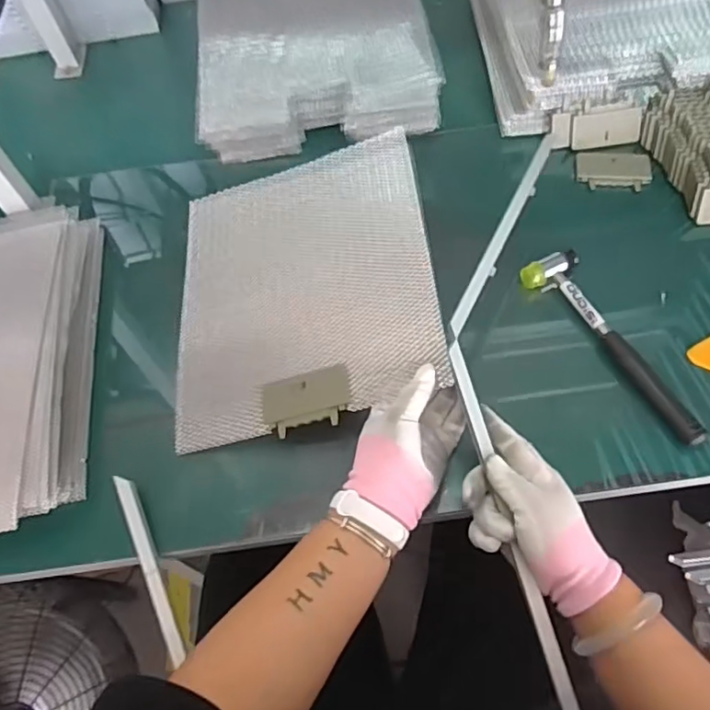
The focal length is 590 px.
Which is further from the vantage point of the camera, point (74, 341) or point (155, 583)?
point (74, 341)

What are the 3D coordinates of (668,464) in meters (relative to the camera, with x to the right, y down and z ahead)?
(0.539, 0.191, 0.966)

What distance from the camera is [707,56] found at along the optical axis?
27.20 inches

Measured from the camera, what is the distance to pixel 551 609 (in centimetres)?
44.9

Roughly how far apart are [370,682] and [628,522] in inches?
27.06

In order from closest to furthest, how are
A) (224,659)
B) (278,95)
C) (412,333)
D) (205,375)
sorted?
(224,659) → (412,333) → (205,375) → (278,95)

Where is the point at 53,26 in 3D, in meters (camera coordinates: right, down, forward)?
(-0.404, -0.441, 0.861)

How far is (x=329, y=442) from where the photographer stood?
1.726ft

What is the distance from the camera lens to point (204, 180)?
112.7cm

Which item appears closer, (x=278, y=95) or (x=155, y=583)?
(x=155, y=583)

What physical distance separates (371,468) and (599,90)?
1.775ft

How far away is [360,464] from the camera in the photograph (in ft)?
1.579

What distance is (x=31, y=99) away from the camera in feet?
3.115

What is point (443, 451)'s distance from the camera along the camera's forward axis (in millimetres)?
519

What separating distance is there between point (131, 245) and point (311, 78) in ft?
2.114

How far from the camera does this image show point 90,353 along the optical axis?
636mm

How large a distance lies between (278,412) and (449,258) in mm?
380

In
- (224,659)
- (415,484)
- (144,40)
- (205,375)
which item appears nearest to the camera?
(224,659)

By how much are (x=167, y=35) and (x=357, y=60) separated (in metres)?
0.428

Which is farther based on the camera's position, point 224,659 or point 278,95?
point 278,95

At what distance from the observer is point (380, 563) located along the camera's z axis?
445 mm

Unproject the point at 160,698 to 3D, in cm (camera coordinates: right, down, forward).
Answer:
(-12.6, 22.6, 38.2)

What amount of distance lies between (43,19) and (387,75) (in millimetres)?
492
